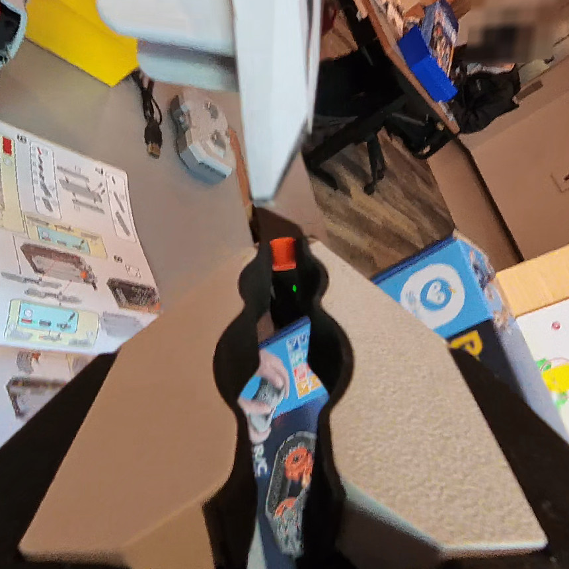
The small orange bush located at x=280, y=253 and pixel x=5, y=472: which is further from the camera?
the small orange bush located at x=280, y=253
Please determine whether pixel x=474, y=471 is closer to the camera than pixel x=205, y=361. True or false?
true
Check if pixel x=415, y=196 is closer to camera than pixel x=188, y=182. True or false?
false
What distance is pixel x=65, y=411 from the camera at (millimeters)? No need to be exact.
83 mm
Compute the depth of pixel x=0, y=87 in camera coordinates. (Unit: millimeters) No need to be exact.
412 mm
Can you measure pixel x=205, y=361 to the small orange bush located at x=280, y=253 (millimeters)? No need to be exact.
54 mm
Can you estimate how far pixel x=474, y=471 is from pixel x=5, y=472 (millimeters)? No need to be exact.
65 mm
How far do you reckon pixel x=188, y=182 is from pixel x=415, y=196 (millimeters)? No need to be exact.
4048 mm
